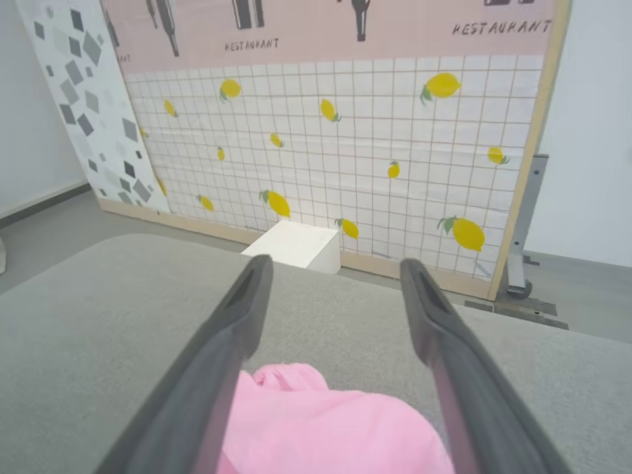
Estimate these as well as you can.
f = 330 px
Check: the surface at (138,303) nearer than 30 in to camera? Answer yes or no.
Yes.
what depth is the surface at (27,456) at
282 mm.
